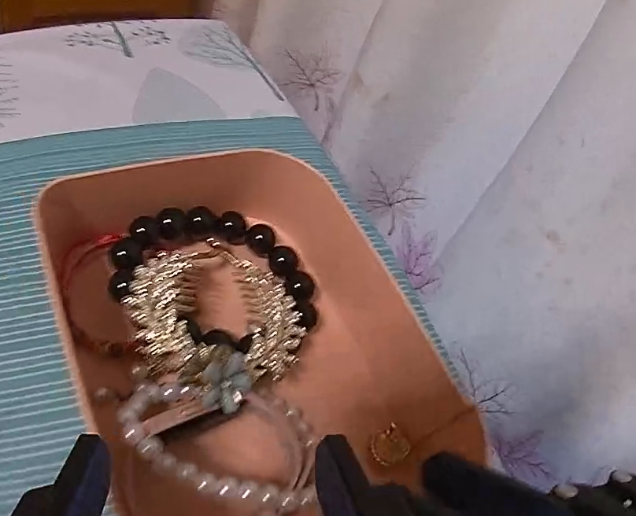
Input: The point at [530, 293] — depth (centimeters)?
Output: Estimated at 31.9 cm.
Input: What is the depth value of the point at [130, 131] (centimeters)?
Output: 27.0 cm from the camera.
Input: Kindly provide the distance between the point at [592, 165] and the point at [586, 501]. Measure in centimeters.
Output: Around 21.4 cm, point to point.
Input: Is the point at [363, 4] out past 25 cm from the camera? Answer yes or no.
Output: Yes
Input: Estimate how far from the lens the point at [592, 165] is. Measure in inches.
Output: Close to 10.3 in.
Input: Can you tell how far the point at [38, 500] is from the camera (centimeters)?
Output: Maybe 7.5 cm.
